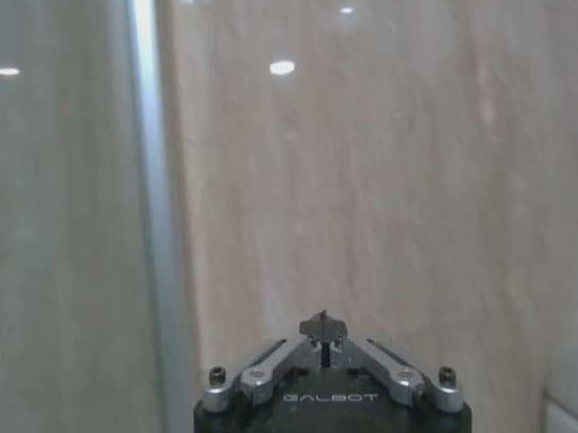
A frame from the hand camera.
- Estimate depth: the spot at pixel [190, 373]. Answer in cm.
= 36.8
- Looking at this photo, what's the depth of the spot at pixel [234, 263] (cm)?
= 38.0
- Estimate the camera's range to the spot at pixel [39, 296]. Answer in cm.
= 41.6
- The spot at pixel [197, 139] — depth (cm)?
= 40.4
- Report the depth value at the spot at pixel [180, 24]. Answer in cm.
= 41.9
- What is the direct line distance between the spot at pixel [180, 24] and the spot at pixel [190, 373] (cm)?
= 30.4
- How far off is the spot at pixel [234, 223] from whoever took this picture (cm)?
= 38.6
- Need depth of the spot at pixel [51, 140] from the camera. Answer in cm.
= 42.2
